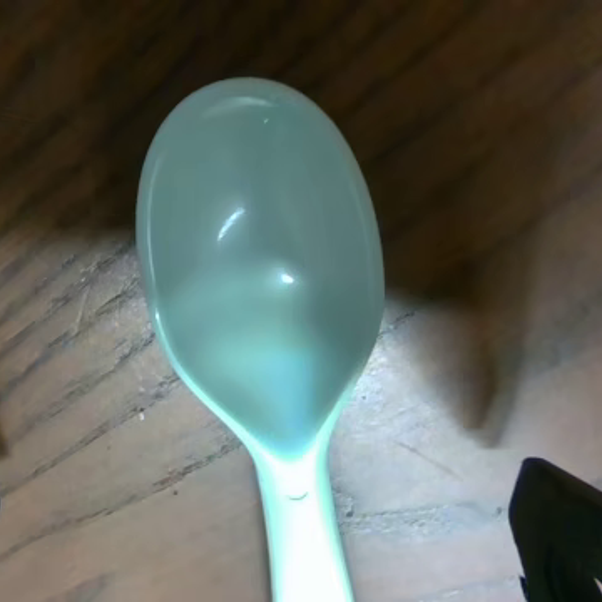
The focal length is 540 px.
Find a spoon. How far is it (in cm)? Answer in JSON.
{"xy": [258, 233], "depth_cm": 7.4}
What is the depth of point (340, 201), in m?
0.072
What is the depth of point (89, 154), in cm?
7.4
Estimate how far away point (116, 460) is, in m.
0.103
